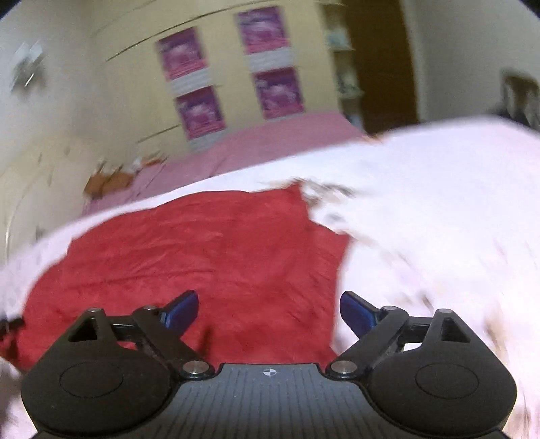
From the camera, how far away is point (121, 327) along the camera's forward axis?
0.237 feet

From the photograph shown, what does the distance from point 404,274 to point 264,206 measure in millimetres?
179

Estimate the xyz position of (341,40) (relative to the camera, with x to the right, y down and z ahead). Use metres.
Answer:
(0.769, -2.117, 2.071)

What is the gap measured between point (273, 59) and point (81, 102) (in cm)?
173.4

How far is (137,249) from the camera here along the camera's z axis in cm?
29.0

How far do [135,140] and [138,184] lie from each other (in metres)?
1.080

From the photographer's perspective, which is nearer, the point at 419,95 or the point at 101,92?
the point at 101,92

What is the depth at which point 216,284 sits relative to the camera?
221 millimetres

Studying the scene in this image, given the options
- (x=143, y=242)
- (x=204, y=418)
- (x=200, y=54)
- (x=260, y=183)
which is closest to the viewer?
(x=204, y=418)

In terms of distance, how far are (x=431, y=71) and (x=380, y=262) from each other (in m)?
3.182

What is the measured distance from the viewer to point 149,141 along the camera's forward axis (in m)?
2.277

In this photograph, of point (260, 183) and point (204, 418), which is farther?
point (260, 183)

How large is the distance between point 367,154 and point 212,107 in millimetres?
2177

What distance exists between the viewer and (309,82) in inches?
80.37

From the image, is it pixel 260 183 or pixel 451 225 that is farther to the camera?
pixel 260 183

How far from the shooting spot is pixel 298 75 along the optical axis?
199.0cm

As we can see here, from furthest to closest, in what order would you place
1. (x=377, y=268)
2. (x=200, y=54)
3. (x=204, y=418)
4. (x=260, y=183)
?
1. (x=200, y=54)
2. (x=260, y=183)
3. (x=377, y=268)
4. (x=204, y=418)

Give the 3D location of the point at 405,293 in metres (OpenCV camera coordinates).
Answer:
(0.107, 0.048, 0.178)

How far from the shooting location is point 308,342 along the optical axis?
6.33 inches

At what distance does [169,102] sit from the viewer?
2064 millimetres

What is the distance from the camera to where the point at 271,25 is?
167.5 centimetres

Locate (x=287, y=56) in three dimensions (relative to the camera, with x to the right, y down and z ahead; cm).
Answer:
(14.6, -161.0, 187.6)

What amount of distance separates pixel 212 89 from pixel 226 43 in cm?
47.5
